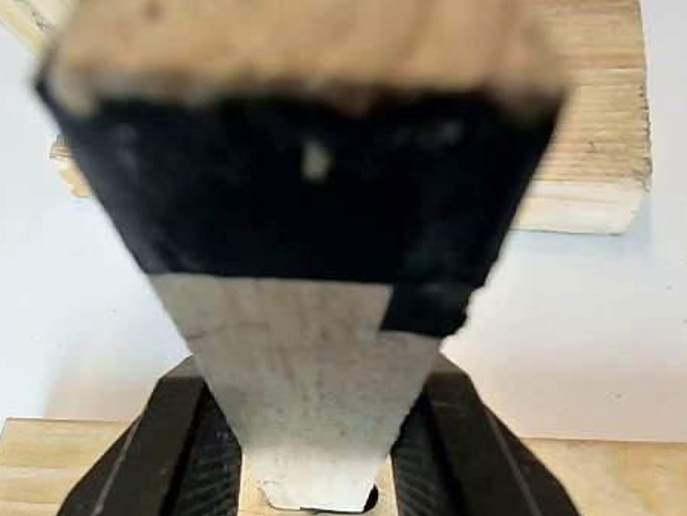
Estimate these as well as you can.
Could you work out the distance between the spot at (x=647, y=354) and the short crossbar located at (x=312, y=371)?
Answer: around 5.9 in
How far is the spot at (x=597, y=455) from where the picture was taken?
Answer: around 4.9 in
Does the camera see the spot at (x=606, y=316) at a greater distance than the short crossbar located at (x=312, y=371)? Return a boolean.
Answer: true
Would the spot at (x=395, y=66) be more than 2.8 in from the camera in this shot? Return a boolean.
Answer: false
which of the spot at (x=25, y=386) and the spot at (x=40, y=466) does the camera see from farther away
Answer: the spot at (x=25, y=386)
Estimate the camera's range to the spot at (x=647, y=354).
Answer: around 6.3 in
